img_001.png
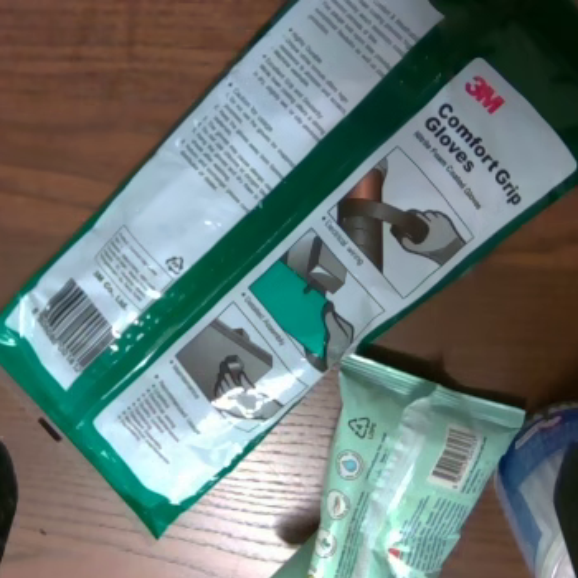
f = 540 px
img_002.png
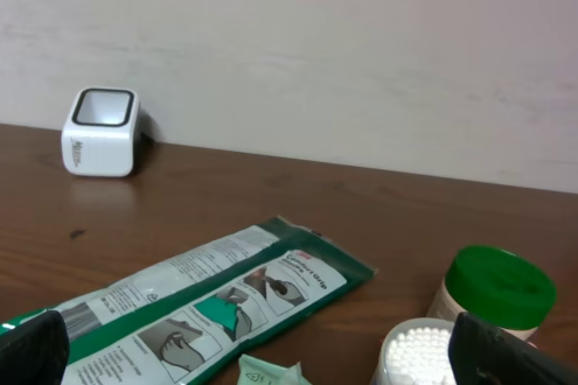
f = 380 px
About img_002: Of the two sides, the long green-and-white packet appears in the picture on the left.
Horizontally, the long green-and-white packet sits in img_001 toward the right.
